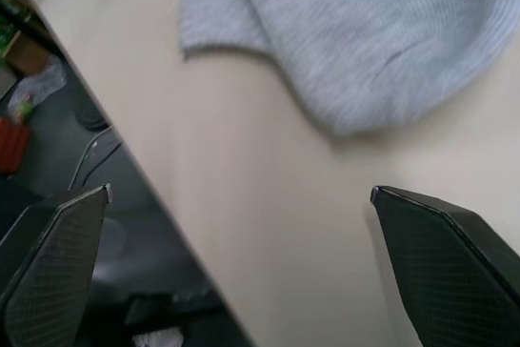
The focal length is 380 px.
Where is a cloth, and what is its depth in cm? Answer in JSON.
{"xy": [377, 30], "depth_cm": 12.2}
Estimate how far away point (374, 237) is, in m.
0.108
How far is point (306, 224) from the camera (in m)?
0.117
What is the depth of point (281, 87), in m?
0.142
